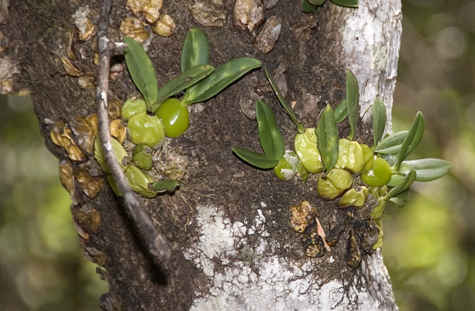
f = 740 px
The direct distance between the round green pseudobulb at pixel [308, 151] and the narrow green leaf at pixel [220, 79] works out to 5.3 cm.
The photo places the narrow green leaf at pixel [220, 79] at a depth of 34.1 cm.
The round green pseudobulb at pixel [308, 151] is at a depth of 34.9 cm.
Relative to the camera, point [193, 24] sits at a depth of 34.9 cm.
